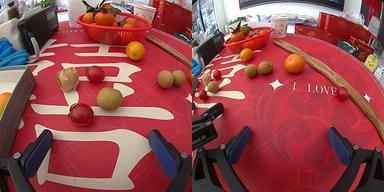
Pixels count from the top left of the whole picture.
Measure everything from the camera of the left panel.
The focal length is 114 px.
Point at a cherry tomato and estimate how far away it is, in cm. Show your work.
Location: (81, 114)
Opposite edges: (69, 111), (93, 117)
Apparent span = sqrt((93 - 69)^2 + (117 - 111)^2) = 25 px
Real span ≈ 2.4 cm
Distance from the camera = focal length * real span / apparent span = 114 * 2.4 / 25 = 10.9 cm
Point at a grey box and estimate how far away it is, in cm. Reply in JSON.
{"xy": [16, 100], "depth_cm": 10.8}
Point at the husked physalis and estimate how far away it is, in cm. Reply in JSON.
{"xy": [67, 79], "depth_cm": 12.9}
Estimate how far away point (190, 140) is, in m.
0.101
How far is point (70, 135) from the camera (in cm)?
11.1
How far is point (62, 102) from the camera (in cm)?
13.5
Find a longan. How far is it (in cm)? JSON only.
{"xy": [109, 98], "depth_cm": 11.3}
